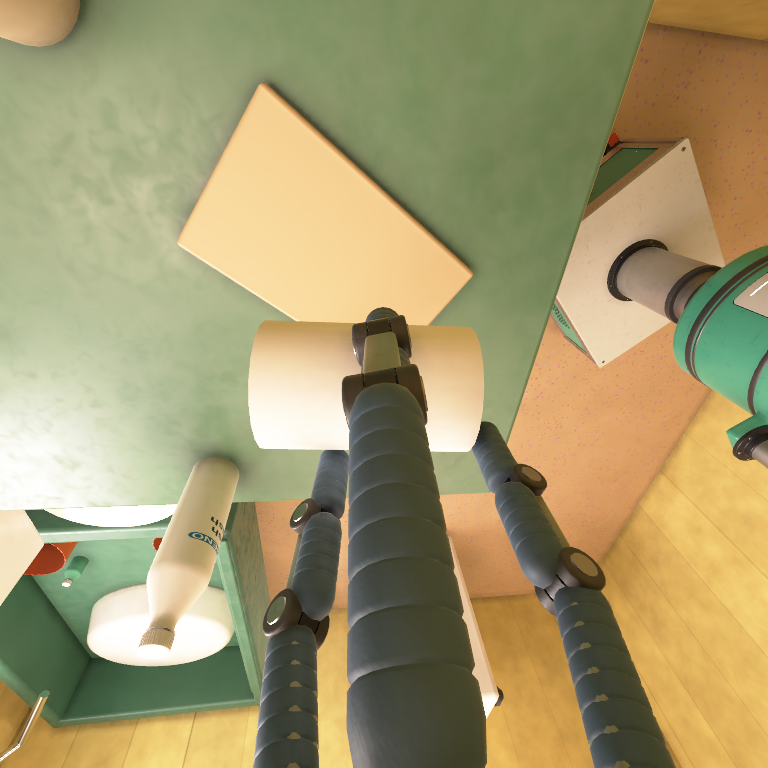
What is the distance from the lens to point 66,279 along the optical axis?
465 millimetres

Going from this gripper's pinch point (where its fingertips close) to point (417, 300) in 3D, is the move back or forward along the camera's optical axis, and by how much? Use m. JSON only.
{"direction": "forward", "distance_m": 0.341}

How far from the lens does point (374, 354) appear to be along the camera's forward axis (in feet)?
0.34

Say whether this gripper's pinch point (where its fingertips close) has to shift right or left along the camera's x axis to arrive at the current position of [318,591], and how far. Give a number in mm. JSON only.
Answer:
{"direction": "left", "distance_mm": 30}

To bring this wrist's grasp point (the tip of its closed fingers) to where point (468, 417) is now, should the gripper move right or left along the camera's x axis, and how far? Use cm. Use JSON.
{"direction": "right", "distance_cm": 2.9}

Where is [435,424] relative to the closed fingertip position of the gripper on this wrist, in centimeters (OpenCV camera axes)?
(1.4, 0.0, -1.0)

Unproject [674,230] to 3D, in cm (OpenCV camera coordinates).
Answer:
(88.9, -47.0, 115.0)

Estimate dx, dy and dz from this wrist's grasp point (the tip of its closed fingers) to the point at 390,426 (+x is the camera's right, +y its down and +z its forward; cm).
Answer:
(-0.7, -1.0, -10.6)

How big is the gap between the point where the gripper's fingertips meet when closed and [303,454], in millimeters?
519

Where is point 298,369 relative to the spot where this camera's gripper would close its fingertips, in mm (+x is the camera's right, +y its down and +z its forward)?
(-45, -24, -16)

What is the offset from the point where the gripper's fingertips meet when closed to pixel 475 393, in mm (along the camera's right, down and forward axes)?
(31, -14, -13)

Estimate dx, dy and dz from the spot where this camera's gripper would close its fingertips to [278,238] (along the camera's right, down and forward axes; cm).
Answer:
(-13.6, -19.3, 27.8)

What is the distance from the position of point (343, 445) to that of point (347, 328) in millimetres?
54

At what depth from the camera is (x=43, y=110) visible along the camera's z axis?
378mm

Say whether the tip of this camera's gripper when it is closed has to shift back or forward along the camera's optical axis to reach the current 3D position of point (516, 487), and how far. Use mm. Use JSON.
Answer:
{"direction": "back", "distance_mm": 28}

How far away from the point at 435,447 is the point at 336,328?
7.2 centimetres

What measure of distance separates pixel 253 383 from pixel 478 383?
95mm

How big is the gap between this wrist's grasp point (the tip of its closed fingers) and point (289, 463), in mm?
538

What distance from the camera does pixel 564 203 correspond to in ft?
1.59

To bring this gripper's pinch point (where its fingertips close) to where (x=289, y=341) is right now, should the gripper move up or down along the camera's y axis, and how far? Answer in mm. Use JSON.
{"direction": "up", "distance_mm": 37}
